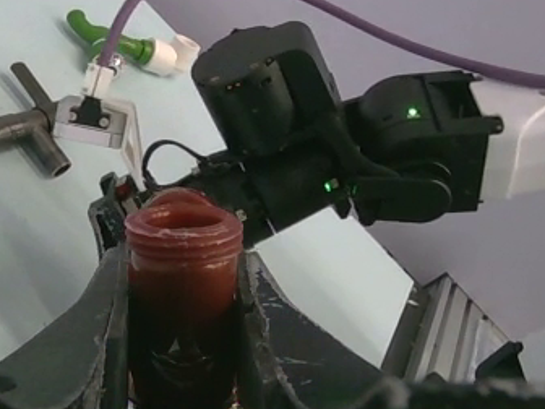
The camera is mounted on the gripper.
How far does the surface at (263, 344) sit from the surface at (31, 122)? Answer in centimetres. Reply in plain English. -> The Euclidean distance from the surface at (31, 122) to the surface at (263, 344) measures 47.2 cm.
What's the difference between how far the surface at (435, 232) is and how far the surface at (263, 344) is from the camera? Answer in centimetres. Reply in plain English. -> How much farther the surface at (435, 232) is than the surface at (263, 344) from the camera: 79.9 cm.
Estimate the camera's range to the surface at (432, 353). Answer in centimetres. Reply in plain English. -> The surface at (432, 353) is at a depth of 74.8 cm.
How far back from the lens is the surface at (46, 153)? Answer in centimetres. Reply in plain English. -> From the viewpoint of this photo, the surface at (46, 153) is 51.0 cm away.
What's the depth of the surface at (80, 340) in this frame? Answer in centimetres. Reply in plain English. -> The estimated depth of the surface at (80, 340) from the camera is 8.9 cm.
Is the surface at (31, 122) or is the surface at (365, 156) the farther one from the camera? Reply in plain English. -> Comparing the surface at (31, 122) with the surface at (365, 156), the object at greater depth is the surface at (31, 122).
